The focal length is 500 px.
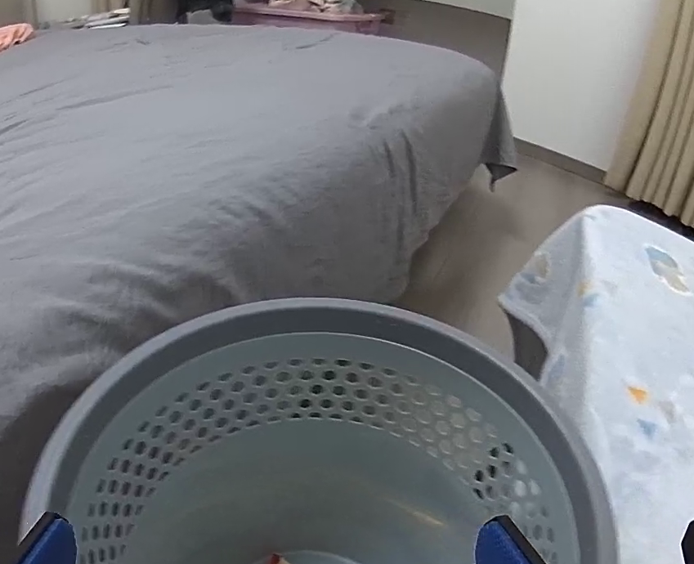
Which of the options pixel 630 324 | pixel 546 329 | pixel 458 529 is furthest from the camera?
pixel 546 329

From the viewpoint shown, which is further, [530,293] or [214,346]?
[530,293]

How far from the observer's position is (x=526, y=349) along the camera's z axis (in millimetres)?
637

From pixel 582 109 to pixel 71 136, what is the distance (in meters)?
1.935

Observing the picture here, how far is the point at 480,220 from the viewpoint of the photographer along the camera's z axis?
1.495m

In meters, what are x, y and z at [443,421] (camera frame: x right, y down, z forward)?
(0.061, 0.084, 0.298)

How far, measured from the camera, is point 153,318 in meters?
0.315

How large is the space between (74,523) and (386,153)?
54.0cm

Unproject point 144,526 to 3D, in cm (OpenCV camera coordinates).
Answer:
(-11.9, 14.3, 25.3)

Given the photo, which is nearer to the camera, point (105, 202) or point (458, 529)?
point (458, 529)

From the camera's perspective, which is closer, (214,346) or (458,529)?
(214,346)

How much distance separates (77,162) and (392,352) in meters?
0.341

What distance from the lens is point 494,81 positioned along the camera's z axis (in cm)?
112.9

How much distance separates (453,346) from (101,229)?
0.250 meters

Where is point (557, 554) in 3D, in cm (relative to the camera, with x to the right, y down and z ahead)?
(10.7, 12.5, 20.2)

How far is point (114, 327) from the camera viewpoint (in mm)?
289

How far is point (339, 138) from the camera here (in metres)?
0.547

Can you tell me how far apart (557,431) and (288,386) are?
6.49 inches

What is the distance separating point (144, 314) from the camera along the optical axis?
30.9cm

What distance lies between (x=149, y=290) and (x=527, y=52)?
1.996m

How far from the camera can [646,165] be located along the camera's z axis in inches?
66.47

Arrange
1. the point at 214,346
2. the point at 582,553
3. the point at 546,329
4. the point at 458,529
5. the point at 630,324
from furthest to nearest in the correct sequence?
1. the point at 546,329
2. the point at 630,324
3. the point at 458,529
4. the point at 214,346
5. the point at 582,553

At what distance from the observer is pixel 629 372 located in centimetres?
30.5
